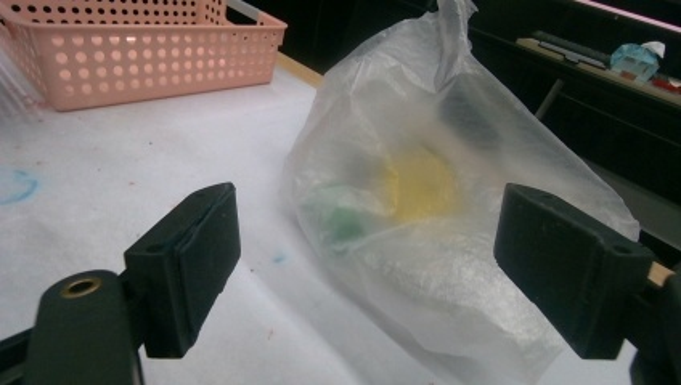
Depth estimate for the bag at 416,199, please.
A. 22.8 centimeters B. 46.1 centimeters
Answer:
A
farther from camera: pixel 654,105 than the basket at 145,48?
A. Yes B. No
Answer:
A
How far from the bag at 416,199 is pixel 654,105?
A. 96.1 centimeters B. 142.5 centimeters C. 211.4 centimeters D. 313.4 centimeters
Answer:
A
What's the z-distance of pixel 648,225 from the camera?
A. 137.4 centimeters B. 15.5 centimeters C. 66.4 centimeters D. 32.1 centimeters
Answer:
A
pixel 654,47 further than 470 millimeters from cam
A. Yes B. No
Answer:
A
